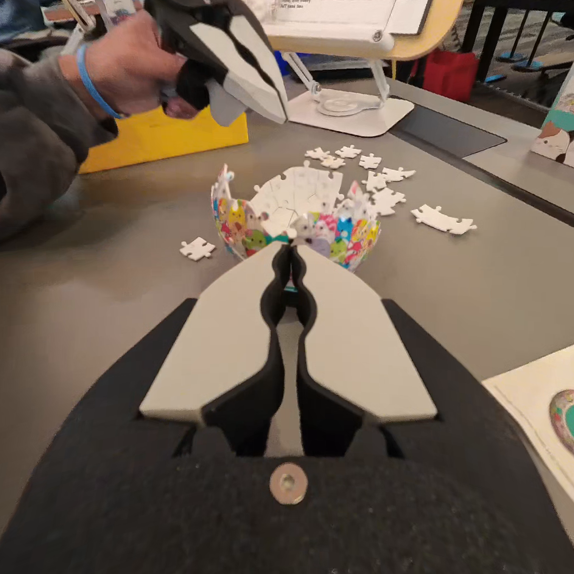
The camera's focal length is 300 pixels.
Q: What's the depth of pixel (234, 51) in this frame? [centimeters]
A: 23.1
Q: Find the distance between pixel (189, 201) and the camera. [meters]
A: 0.385
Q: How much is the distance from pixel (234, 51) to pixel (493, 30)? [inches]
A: 116.5
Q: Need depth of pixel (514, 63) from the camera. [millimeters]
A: 2696
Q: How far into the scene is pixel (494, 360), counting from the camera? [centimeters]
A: 21.6
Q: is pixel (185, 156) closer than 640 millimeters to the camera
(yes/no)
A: Yes
